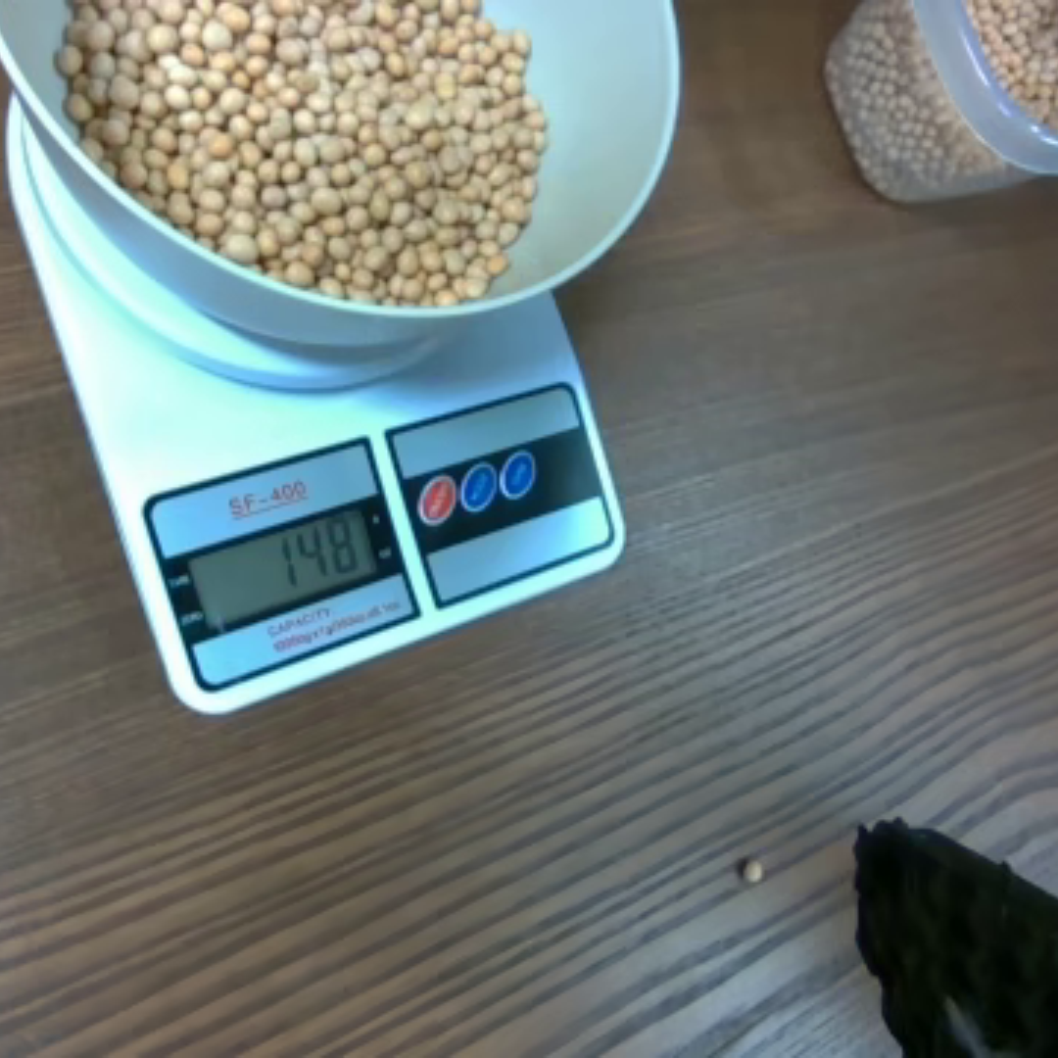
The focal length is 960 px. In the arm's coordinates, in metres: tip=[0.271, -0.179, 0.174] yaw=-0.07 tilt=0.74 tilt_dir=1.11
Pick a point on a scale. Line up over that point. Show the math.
Scale: pixel (362, 498)
Spot straight below the gripper: (214, 786)
Gap right in the picture: about 0.035 m
Gap up in the picture: about 0.082 m
Picture right, in the arm's axes = (cos(yaw), sin(yaw)) = (cos(-0.07), sin(-0.07)) = (0.998, -0.070)
Picture up, in the arm's axes = (-sin(yaw), cos(yaw)) = (0.070, 0.998)
Move = gap right * picture right + gap up * picture up = 0.035 * (0.998, -0.070) + 0.082 * (0.070, 0.998) = (0.041, 0.079) m
Target = tip + move = (0.271, -0.179) + (0.041, 0.079) = (0.312, -0.100) m
Length of the move = sqrt(0.041^2 + 0.079^2) = 0.089 m
Already lined up (within 0.02 m)? 0.089 >= 0.02, so no
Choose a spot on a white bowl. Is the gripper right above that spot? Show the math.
White bowl: pixel (603, 63)
Spot straight below the gripper: (214, 786)
Gap right in the picture: about 0.084 m
Gap up in the picture: about 0.195 m
Picture right, in the arm's axes = (cos(yaw), sin(yaw)) = (cos(-0.07), sin(-0.07)) = (0.998, -0.070)
Picture up, in the arm's axes = (-sin(yaw), cos(yaw)) = (0.070, 0.998)
Move = gap right * picture right + gap up * picture up = 0.084 * (0.998, -0.070) + 0.195 * (0.070, 0.998) = (0.097, 0.189) m
Target = tip + move = (0.271, -0.179) + (0.097, 0.189) = (0.368, 0.010) m
Length of the move = sqrt(0.097^2 + 0.189^2) = 0.212 m
Lined up (within 0.02 m)? 0.212 >= 0.02, so no
